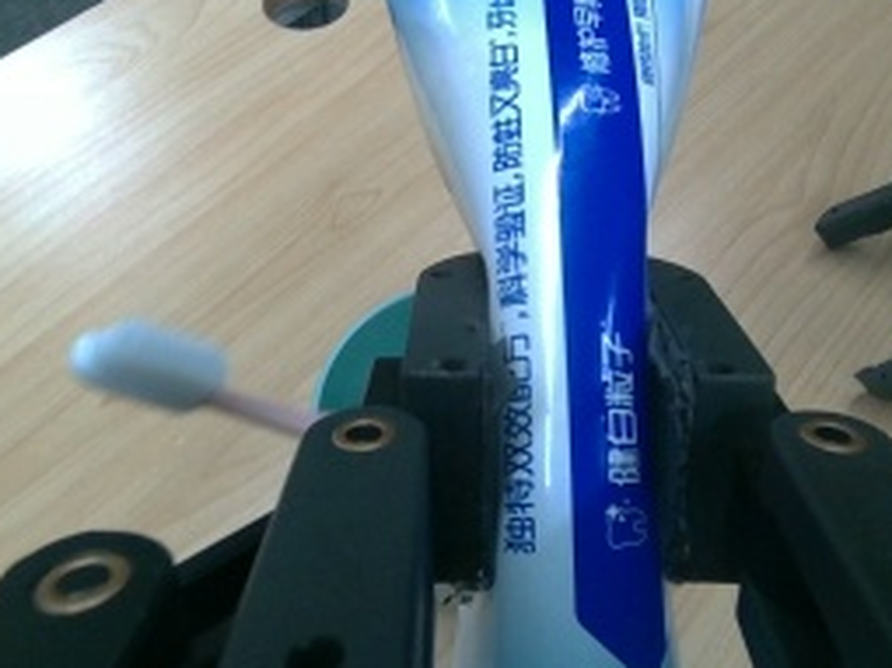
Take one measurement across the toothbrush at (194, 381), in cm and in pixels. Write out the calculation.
True size ≈ 1.4 cm
Edges: (186, 411), (205, 344)
Size in the image = √((205 - 186)² + (411 - 344)²) = 70 px
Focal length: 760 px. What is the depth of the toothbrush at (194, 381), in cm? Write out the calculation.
Distance from the camera = focal length · true size / size in the image = 760 · 1.4 / 70 = 15.2 cm
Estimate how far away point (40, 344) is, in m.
0.320
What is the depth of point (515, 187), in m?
0.097
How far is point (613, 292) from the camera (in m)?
0.095
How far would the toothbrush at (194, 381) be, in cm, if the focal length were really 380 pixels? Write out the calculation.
Distance from the camera = focal length · true size / size in the image = 380 · 1.4 / 70 = 7.6 cm
